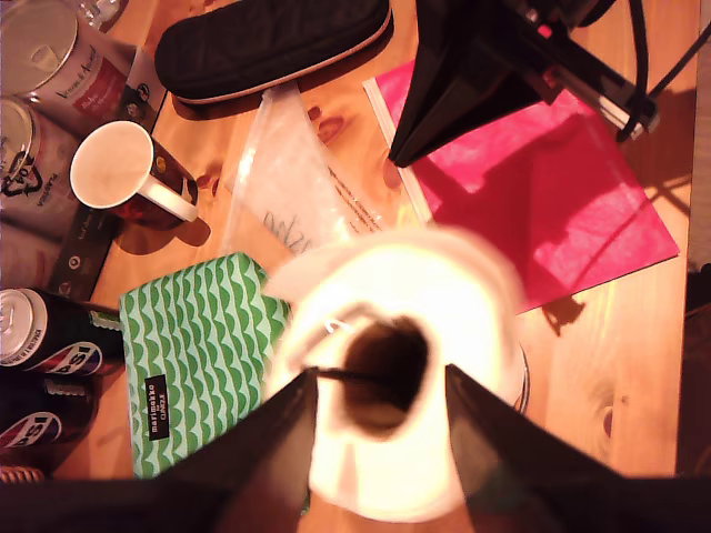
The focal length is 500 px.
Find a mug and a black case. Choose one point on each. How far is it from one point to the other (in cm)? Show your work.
Mug: at (124, 174), depth ≈ 43.6 cm
Black case: at (246, 47), depth ≈ 47.9 cm
Gap in the image plane ≈ 16.0 cm
Depth gap = 47.9 - 43.6 = 4.3 cm
Total distance = sqrt(gap in the image plane^2 + depth gap^2) = sqrt(16.0^2 + 4.3^2) = 16.6 cm
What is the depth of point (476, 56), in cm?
23.3
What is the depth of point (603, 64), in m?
0.224
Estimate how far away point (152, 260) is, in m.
0.497
